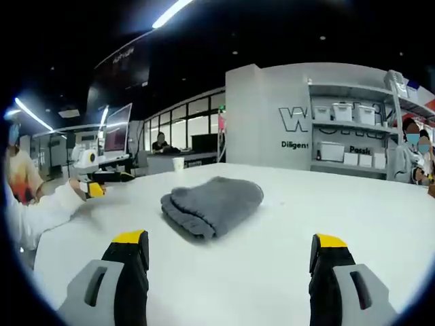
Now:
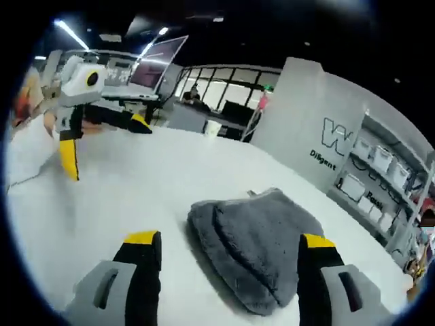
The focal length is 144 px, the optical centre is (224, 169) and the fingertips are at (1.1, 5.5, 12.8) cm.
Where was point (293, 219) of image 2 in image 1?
[228, 187]
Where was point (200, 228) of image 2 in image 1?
[166, 208]
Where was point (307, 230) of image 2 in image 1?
[238, 189]
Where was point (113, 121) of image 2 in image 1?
[112, 178]
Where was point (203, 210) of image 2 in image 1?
[165, 199]
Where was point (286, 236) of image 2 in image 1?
[219, 195]
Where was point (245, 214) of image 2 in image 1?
[192, 194]
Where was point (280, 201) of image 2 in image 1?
[218, 182]
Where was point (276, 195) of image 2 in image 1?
[215, 180]
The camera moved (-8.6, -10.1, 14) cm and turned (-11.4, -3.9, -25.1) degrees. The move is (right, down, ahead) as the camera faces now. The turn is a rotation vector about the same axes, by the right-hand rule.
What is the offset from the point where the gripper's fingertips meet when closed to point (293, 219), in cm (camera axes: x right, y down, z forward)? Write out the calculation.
Same point in image 1: (228, 187)
Lens distortion: too large to triangulate
Depth ≈ 20.6 cm
Right of the camera ≈ 11.2 cm
Down from the camera ≈ 8.1 cm
Offset = (right, down, depth) − fingertips = (11.2, 8.1, 20.6) − (1.1, 5.5, 12.8) = (10.1, 2.6, 7.8) cm
Is that point where the fingertips would close? no
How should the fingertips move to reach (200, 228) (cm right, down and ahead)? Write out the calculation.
Same point in image 1: (166, 208)
Lens distortion: small
With the camera's turn undone = (166, 208) rotated by (11.4, 3.9, 25.1) degrees = (173, 154)
Shift in y = 154 − 228 = -74 px
Pixels from centre = 154 − 169 = -15 px
Depth = (focal length × move down − pixels from centre × move ahead) / shift = (144 × (-10.1) − (-15) × 14) / (-74) = (-1454.4 − (-210)) / (-74) = -1244.4 / (-74) = 16.8 cm
Right of the camera ≈ -3.1 cm
Down from the camera ≈ 7.4 cm
Offset = (right, down, depth) − fingertips = (-3.1, 7.4, 16.8) − (1.1, 5.5, 12.8) = (-4.2, 1.9, 4.0) cm
Is that point where the fingertips would close? no
